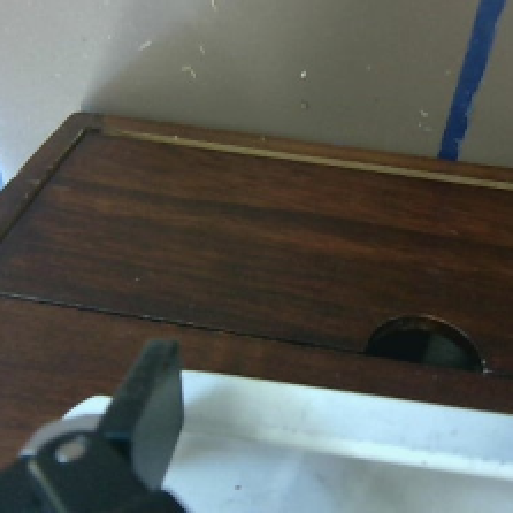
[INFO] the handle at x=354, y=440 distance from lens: 7 in
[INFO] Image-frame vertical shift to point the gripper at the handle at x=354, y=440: down
